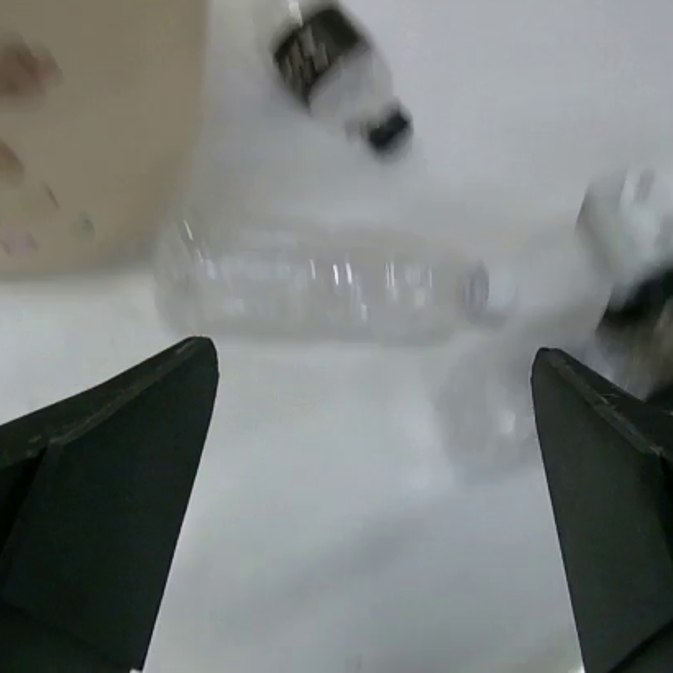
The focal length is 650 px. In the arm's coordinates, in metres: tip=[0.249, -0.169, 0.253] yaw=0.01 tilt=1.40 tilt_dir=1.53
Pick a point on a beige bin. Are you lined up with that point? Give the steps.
Beige bin: at (41, 9)
Where the gripper would land if lowered vertically: (253, 516)
Gap right in the image ≈ -0.103 m
Gap up in the image ≈ 0.110 m
Image right, in the arm's axes = (cos(yaw), sin(yaw)) = (cos(0.01), sin(0.01)) = (1.000, 0.010)
Image up, in the arm's axes = (-sin(yaw), cos(yaw)) = (-0.010, 1.000)
Move = gap right × image right + gap up × image up = -0.103 × (1.000, 0.010) + 0.110 × (-0.010, 1.000) = (-0.104, 0.109) m
Target = tip + move = (0.249, -0.169) + (-0.104, 0.109) = (0.145, -0.060) m
Length of the move = √((-0.104)² + 0.109²) = 0.151 m
Lined up (within 0.02 m)? 0.151 ≥ 0.02, so no
